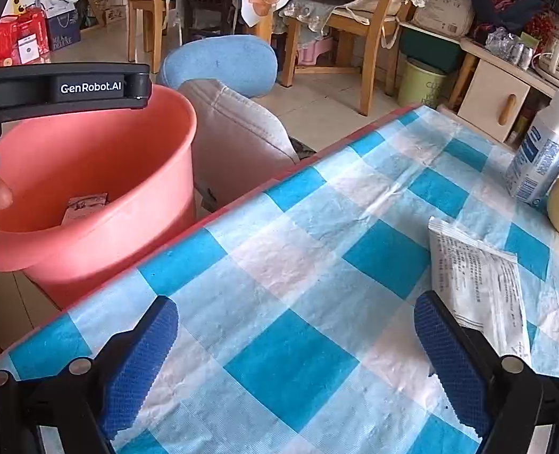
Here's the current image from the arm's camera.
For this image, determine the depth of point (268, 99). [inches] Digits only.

54.0

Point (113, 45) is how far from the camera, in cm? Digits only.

194.5

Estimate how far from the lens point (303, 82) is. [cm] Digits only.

153.3

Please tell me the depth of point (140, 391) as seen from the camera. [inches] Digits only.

3.2

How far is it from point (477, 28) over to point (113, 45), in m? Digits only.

2.357

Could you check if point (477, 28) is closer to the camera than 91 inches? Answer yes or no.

yes

